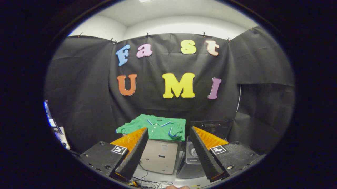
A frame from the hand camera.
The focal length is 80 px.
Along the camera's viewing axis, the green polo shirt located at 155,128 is 481 millimetres out.
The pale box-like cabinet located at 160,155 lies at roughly 388 millimetres from the camera.
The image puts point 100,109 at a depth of 803 millimetres.
